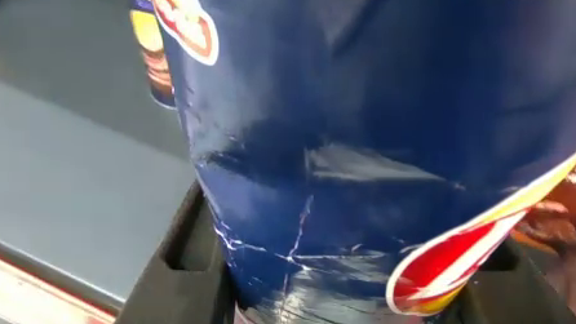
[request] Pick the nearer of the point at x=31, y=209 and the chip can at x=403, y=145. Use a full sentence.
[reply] Of the point at x=31, y=209 and the chip can at x=403, y=145, the shallower in depth is the chip can at x=403, y=145.
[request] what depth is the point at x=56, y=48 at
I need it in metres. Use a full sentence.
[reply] Along the camera's viewing axis, the point at x=56, y=48 is 0.431m out.
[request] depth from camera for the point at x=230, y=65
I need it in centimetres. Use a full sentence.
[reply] Measured from the camera, the point at x=230, y=65 is 4.9cm away.
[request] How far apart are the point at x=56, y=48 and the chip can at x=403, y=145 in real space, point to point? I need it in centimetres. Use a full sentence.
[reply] In the real scene, the point at x=56, y=48 and the chip can at x=403, y=145 are separated by 47.0cm, point to point.
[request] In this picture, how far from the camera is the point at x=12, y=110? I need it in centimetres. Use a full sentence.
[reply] Relative to the camera, the point at x=12, y=110 sits at a depth of 38.0cm.
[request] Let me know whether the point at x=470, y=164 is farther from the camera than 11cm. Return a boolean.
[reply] false
